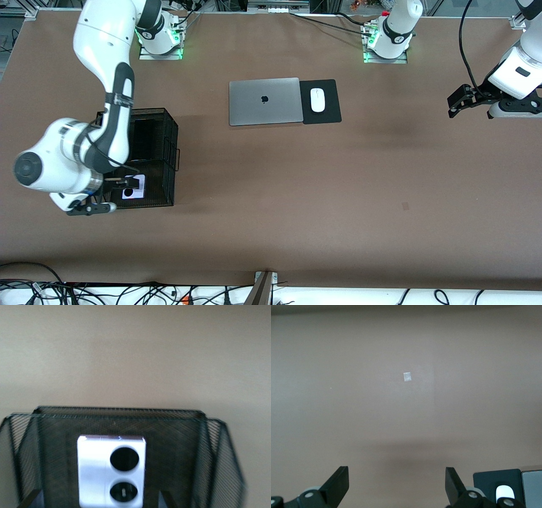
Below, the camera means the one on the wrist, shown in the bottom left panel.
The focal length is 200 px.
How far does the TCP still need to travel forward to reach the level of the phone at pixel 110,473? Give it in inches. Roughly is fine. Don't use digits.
two inches
